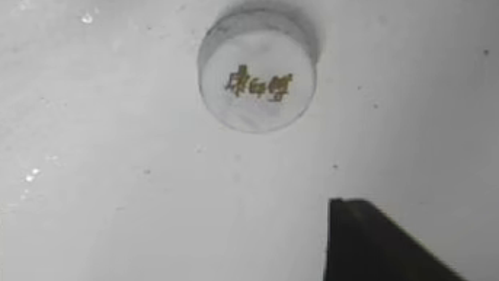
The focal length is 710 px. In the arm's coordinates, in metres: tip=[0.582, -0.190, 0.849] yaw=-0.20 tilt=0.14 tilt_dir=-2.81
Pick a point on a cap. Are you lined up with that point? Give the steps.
Cap: pixel (258, 69)
Going straight down, the gripper lands at: (191, 71)
Error right in the picture ≈ 0.016 m
Error up in the picture ≈ 0.007 m
Picture right, in the arm's axes = (cos(yaw), sin(yaw)) = (cos(-0.20), sin(-0.20)) = (0.980, -0.199)
Picture up, in the arm's axes = (-sin(yaw), cos(yaw)) = (0.199, 0.980)
Move = error right * picture right + error up * picture up = 0.016 * (0.980, -0.199) + 0.007 * (0.199, 0.980) = (0.017, 0.004) m
New position = tip + move = (0.582, -0.190) + (0.017, 0.004) = (0.599, -0.186) m
Length of the move = sqrt(0.017^2 + 0.004^2) = 0.017 m
Lined up (within 0.02 m)? 0.017 < 0.02, so yes
